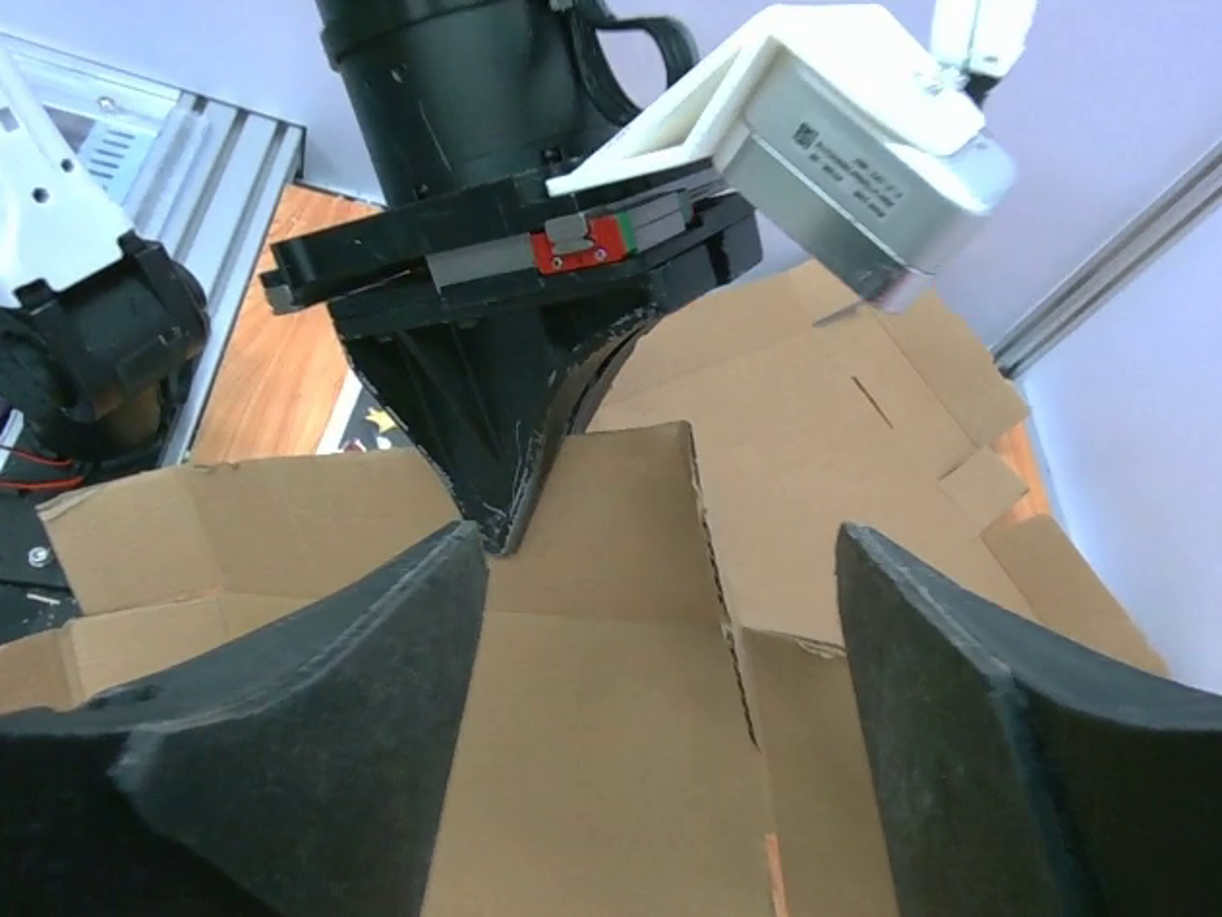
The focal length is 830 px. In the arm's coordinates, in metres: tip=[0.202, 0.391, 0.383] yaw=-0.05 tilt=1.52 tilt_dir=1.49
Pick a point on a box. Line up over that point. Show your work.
Box: at (652, 732)
Where the gripper would land: (367, 875)
Gap right in the picture ≈ 0.043 m
Gap up in the picture ≈ -0.001 m
Picture right, in the arm's axes = (cos(yaw), sin(yaw)) = (cos(-0.05), sin(-0.05)) = (0.999, -0.050)
Picture up, in the arm's axes = (-sin(yaw), cos(yaw)) = (0.050, 0.999)
Move = gap right × picture right + gap up × picture up = 0.043 × (0.999, -0.050) + (-0.001) × (0.050, 0.999) = (0.043, -0.003) m
Goal = tip + move = (0.202, 0.391) + (0.043, -0.003) = (0.245, 0.388) m
Length of the move = √(0.043² + (-0.003)²) = 0.043 m
Lined up to begin with (within 0.02 m)? 0.043 ≥ 0.02, so no
